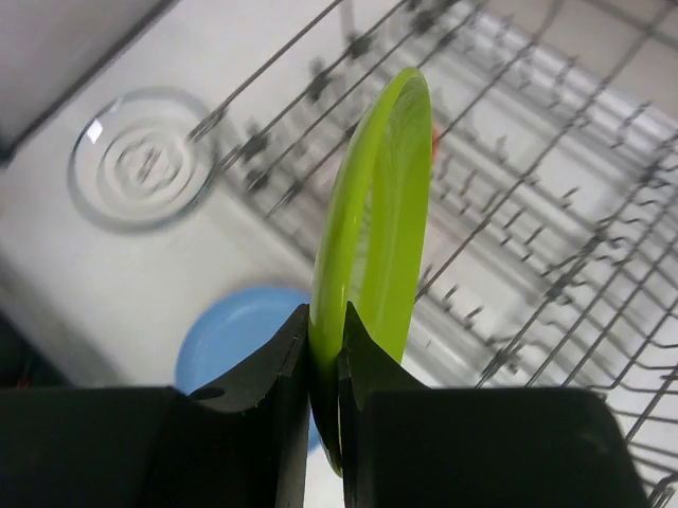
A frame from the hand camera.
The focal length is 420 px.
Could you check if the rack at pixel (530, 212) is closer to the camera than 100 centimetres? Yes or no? yes
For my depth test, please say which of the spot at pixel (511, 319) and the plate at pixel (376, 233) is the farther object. the spot at pixel (511, 319)
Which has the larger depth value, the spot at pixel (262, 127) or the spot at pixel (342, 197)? the spot at pixel (262, 127)
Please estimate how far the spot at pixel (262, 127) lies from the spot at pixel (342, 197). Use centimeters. 50.1 centimetres
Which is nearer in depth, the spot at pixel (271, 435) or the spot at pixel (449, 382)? the spot at pixel (271, 435)
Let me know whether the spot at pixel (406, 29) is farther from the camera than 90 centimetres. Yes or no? no
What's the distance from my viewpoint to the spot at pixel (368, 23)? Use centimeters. 60.2 centimetres
